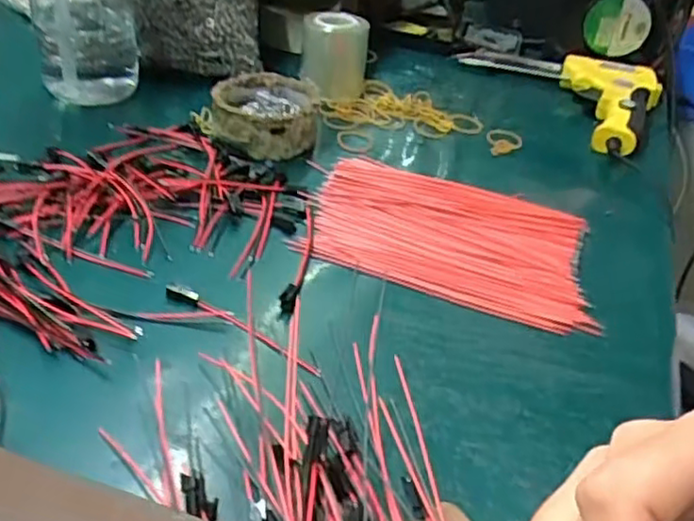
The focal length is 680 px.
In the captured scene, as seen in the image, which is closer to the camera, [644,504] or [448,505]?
[644,504]

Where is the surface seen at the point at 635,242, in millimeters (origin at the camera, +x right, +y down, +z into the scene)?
(205, -13, 489)

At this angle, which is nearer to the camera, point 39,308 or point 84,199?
point 39,308

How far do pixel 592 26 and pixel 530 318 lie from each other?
0.403 meters

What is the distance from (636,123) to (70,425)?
51.5cm

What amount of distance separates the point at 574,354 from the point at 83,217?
0.312 metres

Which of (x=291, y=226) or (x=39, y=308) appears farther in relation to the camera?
(x=291, y=226)

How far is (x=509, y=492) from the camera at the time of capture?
0.309m

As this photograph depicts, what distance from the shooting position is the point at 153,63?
2.036ft

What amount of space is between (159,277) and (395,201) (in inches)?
6.80

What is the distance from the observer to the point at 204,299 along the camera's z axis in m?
0.384

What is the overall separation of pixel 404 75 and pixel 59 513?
0.608m

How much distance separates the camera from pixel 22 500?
0.250 metres

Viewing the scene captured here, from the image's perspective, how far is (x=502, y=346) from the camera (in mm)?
388

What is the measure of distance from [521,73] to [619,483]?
60.1 cm

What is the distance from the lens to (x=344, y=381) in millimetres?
349

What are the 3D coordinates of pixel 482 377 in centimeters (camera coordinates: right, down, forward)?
(7.3, 6.3, 36.8)

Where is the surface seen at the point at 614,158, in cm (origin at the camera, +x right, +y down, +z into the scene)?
(22.5, -8.6, 57.8)

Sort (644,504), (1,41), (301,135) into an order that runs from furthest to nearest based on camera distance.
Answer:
(1,41), (301,135), (644,504)

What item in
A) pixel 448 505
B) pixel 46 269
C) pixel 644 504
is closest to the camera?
pixel 644 504

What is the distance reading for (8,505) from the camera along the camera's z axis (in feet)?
0.815

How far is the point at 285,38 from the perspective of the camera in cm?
70.5

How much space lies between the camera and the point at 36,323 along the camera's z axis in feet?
1.145
